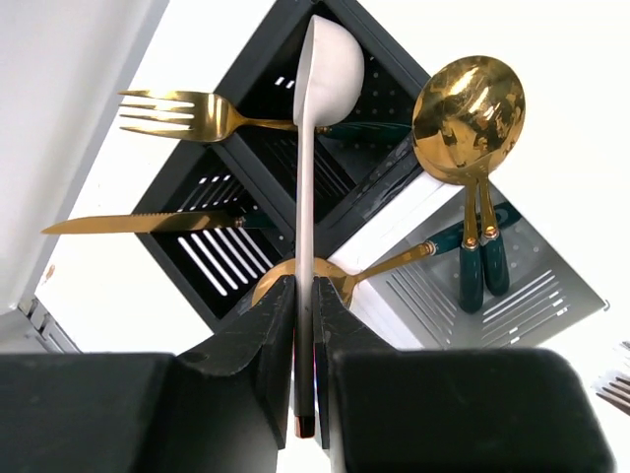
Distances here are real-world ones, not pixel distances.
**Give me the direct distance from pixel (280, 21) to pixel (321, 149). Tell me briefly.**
Roughly 0.116 m in a straight line.

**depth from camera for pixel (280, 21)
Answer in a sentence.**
It's roughly 0.183 m from the lens.

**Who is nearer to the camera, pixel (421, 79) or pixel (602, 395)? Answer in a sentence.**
That's pixel (421, 79).

